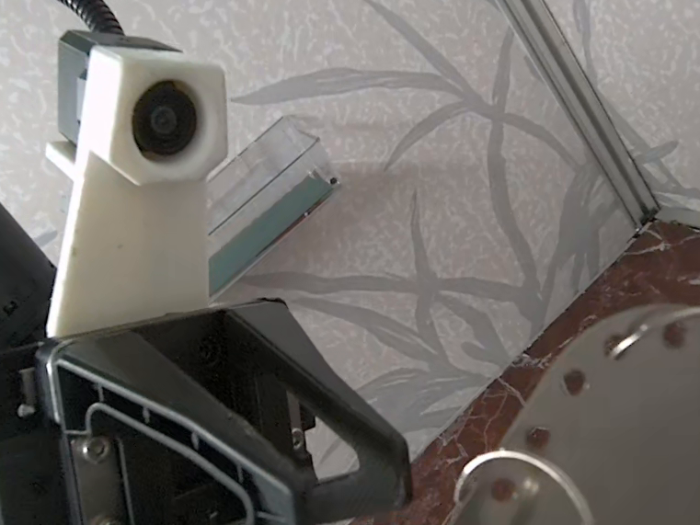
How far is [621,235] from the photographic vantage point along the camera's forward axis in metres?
0.881

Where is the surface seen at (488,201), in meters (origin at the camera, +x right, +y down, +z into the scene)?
(0.182, -0.073, 0.819)

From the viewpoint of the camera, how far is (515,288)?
0.855 meters

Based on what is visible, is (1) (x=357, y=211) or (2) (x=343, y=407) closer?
(2) (x=343, y=407)

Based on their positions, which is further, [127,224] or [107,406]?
[127,224]

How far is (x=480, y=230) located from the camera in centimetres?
82.4

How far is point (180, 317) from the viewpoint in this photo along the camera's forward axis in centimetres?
18.6

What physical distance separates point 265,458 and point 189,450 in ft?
0.073

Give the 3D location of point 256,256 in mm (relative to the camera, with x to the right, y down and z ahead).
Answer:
(-98, -5, 647)

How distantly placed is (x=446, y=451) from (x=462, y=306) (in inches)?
7.34

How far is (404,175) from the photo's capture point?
78.2 cm

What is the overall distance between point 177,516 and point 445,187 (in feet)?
2.211

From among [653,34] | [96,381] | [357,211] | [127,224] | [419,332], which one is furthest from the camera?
[419,332]

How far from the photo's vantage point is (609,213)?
0.868m

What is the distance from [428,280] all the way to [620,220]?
0.294 m

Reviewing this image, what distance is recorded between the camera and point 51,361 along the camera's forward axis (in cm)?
15.8

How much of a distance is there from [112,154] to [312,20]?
595 millimetres

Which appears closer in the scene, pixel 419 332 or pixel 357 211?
pixel 357 211

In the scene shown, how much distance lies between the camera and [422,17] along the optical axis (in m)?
0.746

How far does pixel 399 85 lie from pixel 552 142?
224 mm

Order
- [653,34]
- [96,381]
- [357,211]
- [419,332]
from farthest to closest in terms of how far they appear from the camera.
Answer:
[419,332], [357,211], [653,34], [96,381]

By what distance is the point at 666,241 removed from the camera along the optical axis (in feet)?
2.486

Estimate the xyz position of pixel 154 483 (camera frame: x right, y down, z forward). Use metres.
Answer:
(-0.052, 0.055, 0.163)
